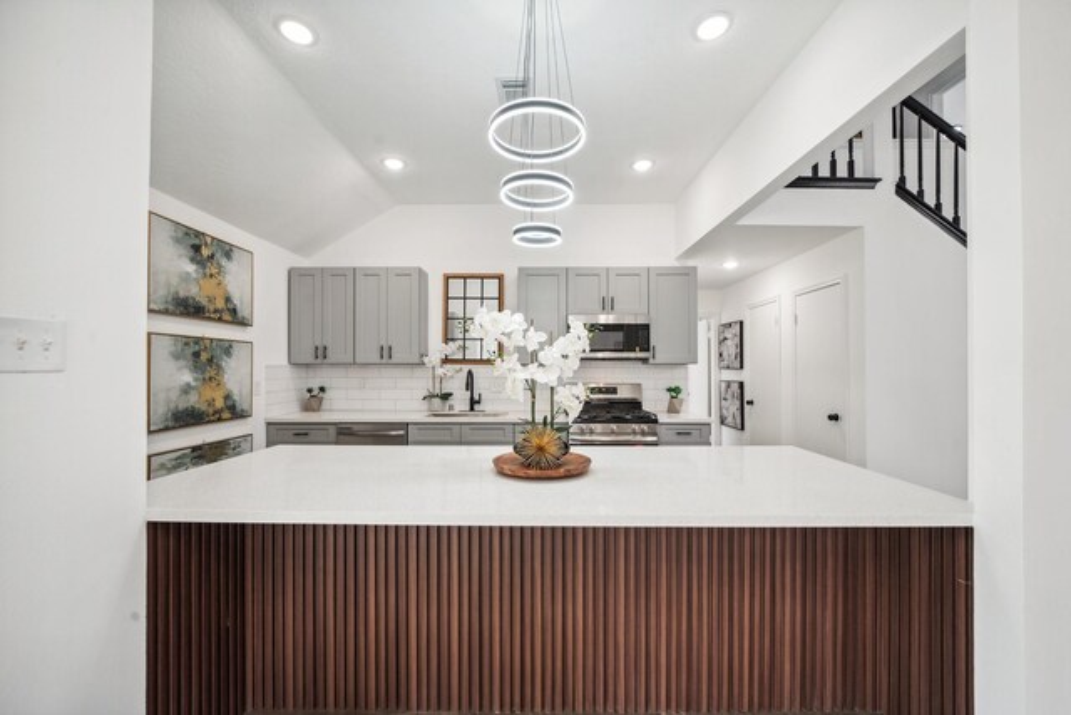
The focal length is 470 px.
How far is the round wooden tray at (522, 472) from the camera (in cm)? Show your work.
Endpoints: (493, 466), (591, 466)
Actual span ~ 34.3 cm
Span in the image = 591 - 493 = 98 px
Distance from the camera = focal length * actual span / span in the image = 470 * 34.3 / 98 = 164.5 cm
